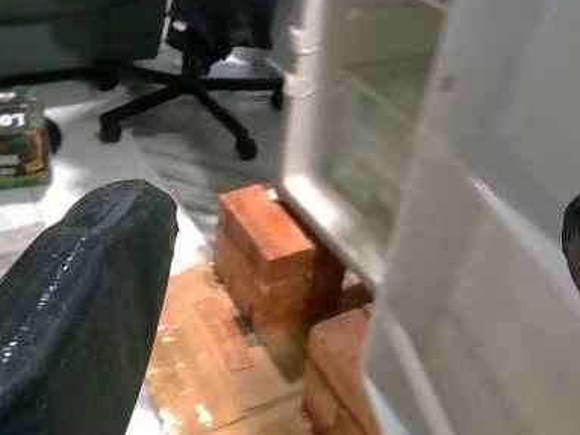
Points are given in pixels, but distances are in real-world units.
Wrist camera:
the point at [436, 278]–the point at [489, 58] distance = 24.4 centimetres.
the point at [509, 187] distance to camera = 49.3 centimetres.
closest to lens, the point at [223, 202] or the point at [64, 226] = The point at [64, 226].
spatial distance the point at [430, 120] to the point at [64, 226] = 50.8 centimetres.
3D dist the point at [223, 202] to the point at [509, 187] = 71.0 centimetres.
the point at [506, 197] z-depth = 48.1 centimetres.
